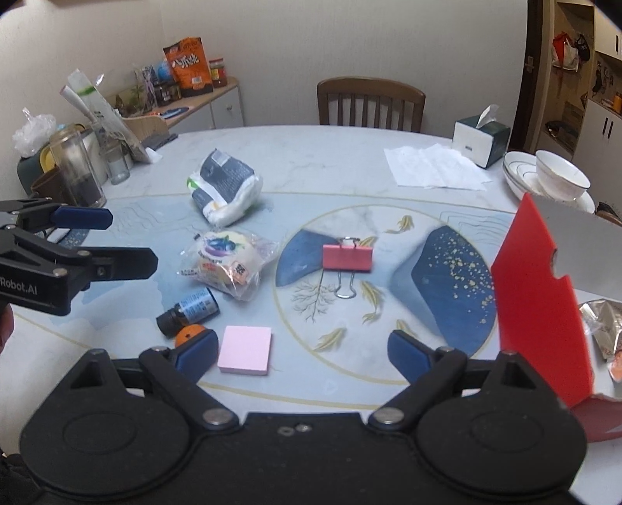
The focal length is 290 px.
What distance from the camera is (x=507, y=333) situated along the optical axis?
21.7cm

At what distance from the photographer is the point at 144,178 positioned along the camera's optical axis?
514 mm

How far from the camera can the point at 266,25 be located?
2.937ft

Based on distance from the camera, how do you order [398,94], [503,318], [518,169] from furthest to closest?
[398,94] > [518,169] > [503,318]

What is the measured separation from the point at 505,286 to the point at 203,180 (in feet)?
1.346

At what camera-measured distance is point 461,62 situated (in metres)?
0.864

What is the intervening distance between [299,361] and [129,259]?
0.155 metres

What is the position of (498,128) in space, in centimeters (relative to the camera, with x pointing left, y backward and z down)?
(-39.2, -44.0, -27.7)

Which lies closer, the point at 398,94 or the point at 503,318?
the point at 503,318

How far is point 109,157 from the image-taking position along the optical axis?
0.490 metres

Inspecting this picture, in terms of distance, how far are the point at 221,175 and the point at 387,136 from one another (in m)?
0.385

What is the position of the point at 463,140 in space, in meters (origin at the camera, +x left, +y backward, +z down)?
(-0.315, -0.472, -0.247)

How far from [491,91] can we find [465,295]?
4.011ft

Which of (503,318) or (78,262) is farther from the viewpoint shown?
(503,318)

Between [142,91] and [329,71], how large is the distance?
0.755 m

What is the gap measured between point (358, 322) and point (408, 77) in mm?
1178

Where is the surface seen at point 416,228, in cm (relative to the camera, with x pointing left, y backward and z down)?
(-14.3, -34.7, -4.7)

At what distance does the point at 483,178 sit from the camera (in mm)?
440

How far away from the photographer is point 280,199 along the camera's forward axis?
0.408 m

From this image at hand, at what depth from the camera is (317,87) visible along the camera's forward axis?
1083 mm

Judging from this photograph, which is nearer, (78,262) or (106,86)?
(78,262)

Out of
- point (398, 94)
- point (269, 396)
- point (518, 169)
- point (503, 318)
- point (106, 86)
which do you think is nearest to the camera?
point (269, 396)

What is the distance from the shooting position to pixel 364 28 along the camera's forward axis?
0.857 metres
